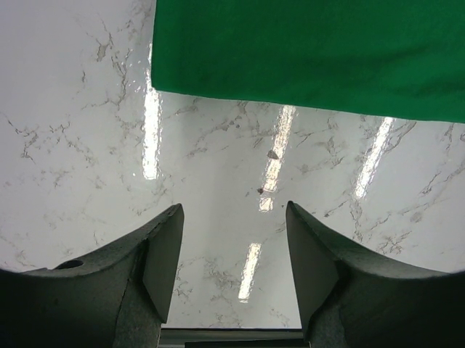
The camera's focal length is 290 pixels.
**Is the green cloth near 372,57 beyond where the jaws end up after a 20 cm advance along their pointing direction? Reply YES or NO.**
NO.

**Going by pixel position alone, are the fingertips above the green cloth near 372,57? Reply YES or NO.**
NO.

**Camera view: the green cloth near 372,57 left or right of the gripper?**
Right, no doubt.

